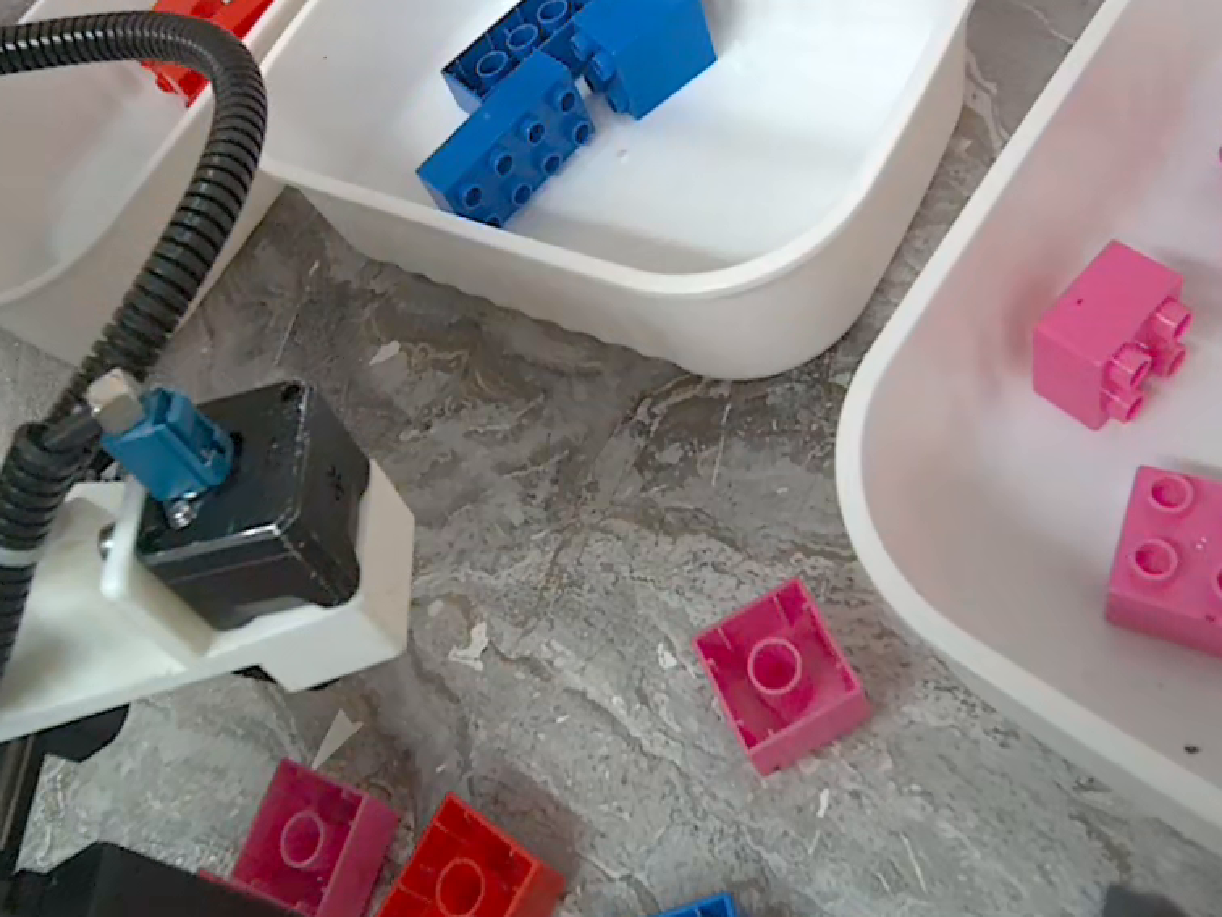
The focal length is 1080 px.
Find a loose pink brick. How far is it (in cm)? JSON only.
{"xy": [778, 675], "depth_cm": 27.6}
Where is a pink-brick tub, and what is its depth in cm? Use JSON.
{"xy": [910, 489], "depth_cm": 25.6}
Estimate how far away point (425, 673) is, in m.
0.328
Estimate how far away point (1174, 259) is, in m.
0.303
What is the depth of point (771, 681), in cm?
27.5
